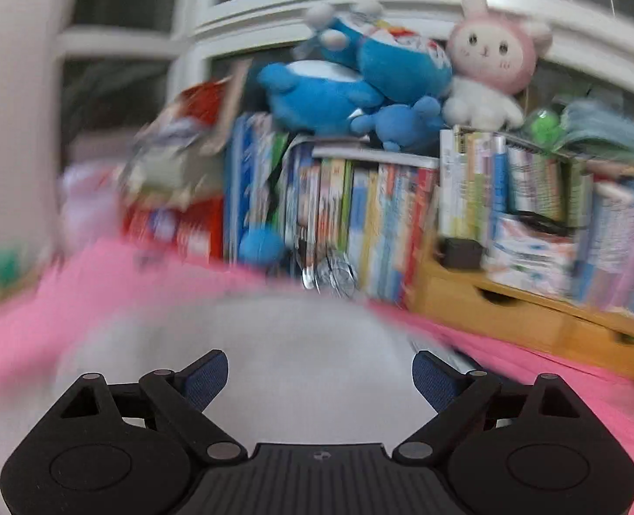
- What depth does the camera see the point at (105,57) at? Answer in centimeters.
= 60
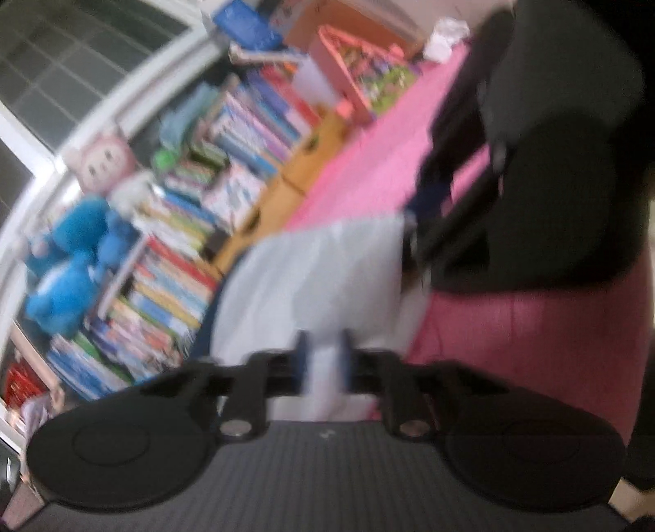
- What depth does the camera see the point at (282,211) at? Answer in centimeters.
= 63
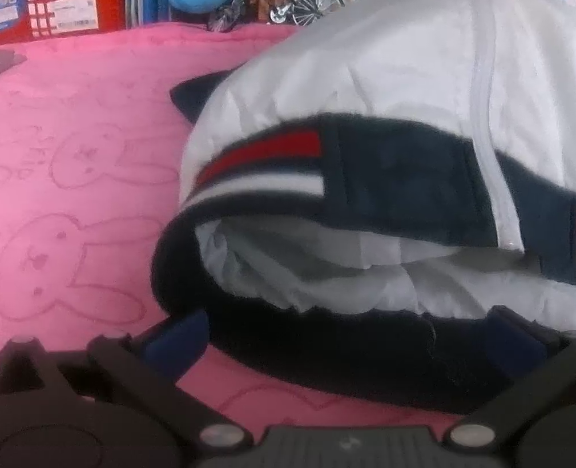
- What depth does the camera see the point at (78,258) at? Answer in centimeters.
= 22
